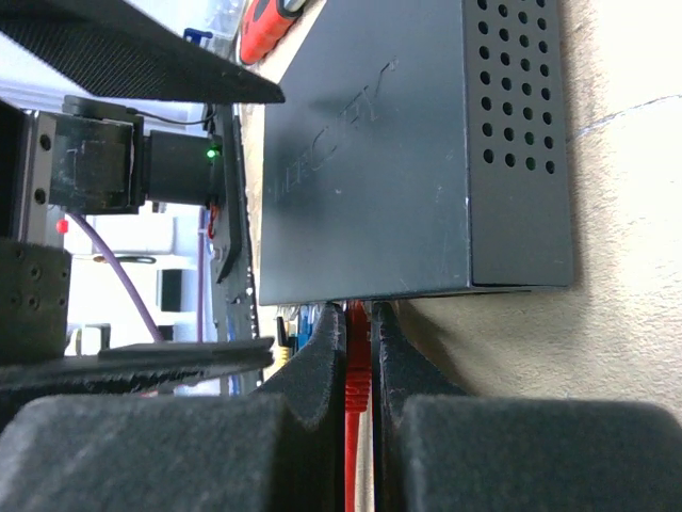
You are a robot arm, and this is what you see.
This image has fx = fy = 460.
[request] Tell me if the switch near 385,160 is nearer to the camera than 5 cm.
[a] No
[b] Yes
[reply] a
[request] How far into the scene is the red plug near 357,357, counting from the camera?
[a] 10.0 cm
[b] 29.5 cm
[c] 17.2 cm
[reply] a
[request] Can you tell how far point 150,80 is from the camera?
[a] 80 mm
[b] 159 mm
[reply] b
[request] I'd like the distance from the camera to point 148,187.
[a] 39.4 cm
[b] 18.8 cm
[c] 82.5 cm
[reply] a
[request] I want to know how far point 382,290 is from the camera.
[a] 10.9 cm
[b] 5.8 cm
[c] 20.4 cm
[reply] a
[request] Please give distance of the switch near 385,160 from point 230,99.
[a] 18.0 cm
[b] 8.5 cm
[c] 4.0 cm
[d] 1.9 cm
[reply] b
